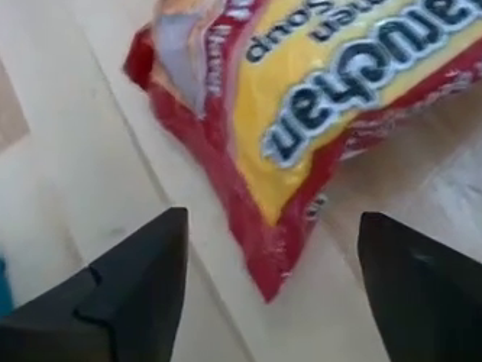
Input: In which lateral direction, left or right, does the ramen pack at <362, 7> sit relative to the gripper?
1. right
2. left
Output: 1.
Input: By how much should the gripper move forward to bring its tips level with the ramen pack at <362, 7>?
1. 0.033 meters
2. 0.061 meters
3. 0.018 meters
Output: 1.
